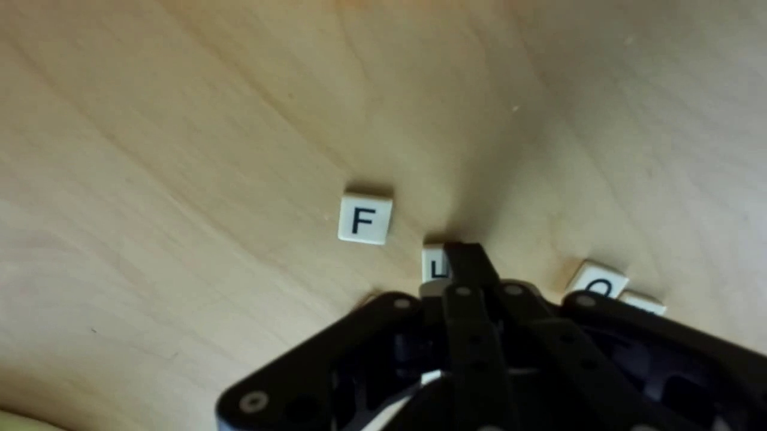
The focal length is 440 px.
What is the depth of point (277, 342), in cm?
19.8
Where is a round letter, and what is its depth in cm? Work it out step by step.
Position in the image: (598, 281)
Edge pixels: (573, 276), (628, 282)
Span in the image = sqrt((628 - 573)^2 + (282 - 276)^2) = 55 px
True span ≈ 2.2 cm
Depth = focal length * true span / span in the image = 440 * 2.2 / 55 = 17.6 cm
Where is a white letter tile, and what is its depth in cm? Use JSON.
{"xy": [435, 263], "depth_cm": 17.4}
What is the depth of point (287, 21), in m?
0.139
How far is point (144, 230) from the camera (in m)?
0.174
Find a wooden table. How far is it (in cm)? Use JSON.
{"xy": [179, 119], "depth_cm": 15.4}
